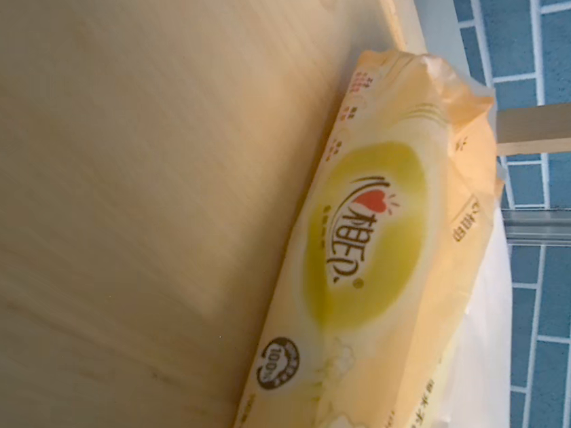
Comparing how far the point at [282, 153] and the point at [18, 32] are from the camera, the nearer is the point at [18, 32].
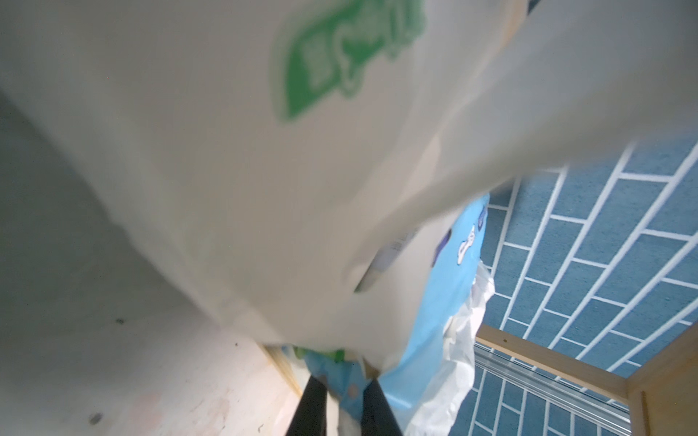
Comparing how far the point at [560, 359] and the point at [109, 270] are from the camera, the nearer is the point at [109, 270].
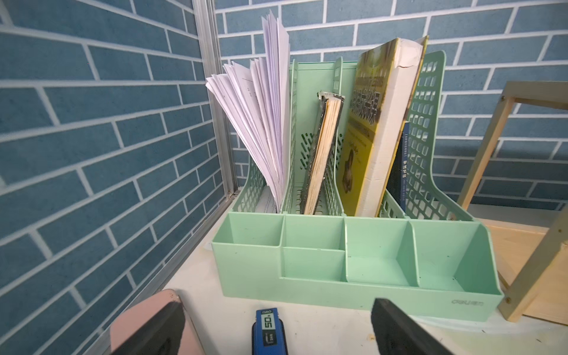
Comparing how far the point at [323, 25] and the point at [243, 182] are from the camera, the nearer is the point at [323, 25].
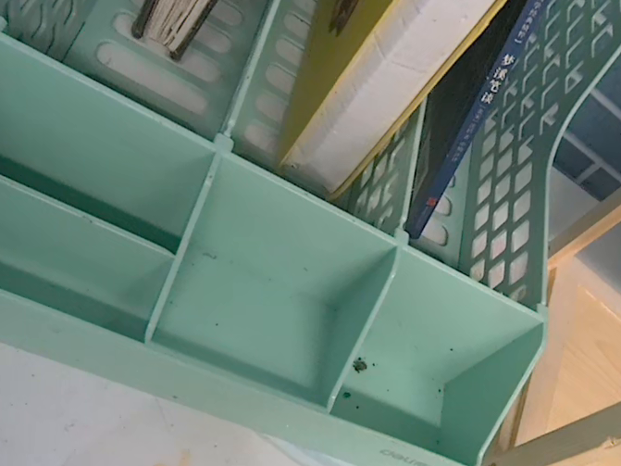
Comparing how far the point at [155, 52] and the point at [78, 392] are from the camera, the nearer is the point at [78, 392].
